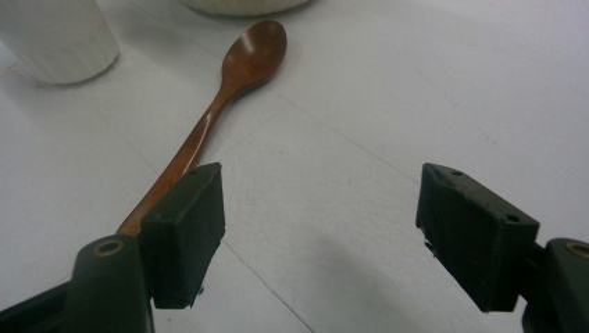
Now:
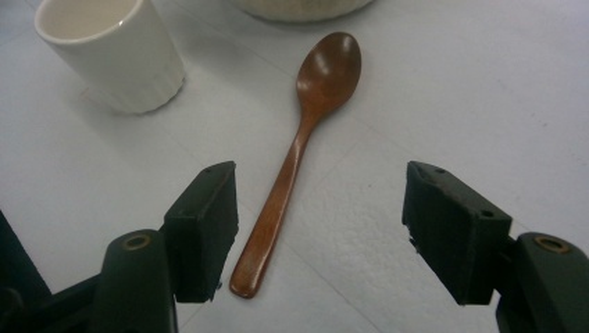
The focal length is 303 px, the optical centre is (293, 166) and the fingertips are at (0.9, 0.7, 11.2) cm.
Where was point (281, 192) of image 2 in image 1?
[187, 153]
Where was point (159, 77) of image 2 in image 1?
[84, 44]
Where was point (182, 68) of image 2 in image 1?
[115, 47]
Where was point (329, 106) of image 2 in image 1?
[250, 80]
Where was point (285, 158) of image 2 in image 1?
[197, 122]
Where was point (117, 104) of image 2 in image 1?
[39, 73]
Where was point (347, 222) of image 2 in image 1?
[254, 184]
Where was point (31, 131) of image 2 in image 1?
out of view
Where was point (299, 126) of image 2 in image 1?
[216, 95]
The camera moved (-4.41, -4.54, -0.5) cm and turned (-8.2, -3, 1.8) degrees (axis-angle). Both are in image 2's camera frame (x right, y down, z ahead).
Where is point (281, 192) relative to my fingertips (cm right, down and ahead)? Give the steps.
In image 1: (187, 153)
Lens distortion: small
With the camera's turn undone = (187, 153) rotated by (8.2, 3, -1.8) degrees = (202, 113)
Disparity in x = 202 - 281 = -79 px
Pixels from centre = 202 - 293 = -91 px
Depth = (focal length * move right - pixels from centre * move ahead) / disparity = (303 * (-4.41) - (-91) * (-0.5)) / (-79) = (-1336.23 - 45.5) / (-79) = -1381.73 / (-79) = 17.5 cm
Right of the camera = (x - centre x) * depth / focal length = (281 - 293) * 17.5 / 303 = -0.7 cm
Down from the camera = (y - centre y) * depth / focal length = (192 - 166) * 17.5 / 303 = 1.5 cm
From the fingertips = (right, down, depth) - fingertips = (-0.7, 1.5, 17.5) - (0.9, 0.7, 11.2) = (-1.6, 0.8, 6.3) cm
Between the fingers? no
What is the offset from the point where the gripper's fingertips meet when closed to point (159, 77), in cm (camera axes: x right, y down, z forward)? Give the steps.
In image 1: (84, 44)
Lens distortion: small
With the camera's turn undone = (84, 44) rotated by (8.2, 3, -1.8) degrees = (89, 3)
Disparity in y = 3 - 77 = -74 px
Pixels from centre = 3 - 166 = -163 px
Depth = (focal length * move down - pixels from centre * move ahead) / disparity = (303 * (-4.54) - (-163) * (-0.5)) / (-74) = (-1375.62 - 81.5) / (-74) = -1457.12 / (-74) = 19.7 cm
Right of the camera = (x - centre x) * depth / focal length = (159 - 293) * 19.7 / 303 = -8.7 cm
Down from the camera = (y - centre y) * depth / focal length = (77 - 166) * 19.7 / 303 = -5.8 cm
From the fingertips = (right, down, depth) - fingertips = (-8.7, -5.8, 19.7) - (0.9, 0.7, 11.2) = (-9.6, -6.5, 8.5) cm
Between the fingers? no
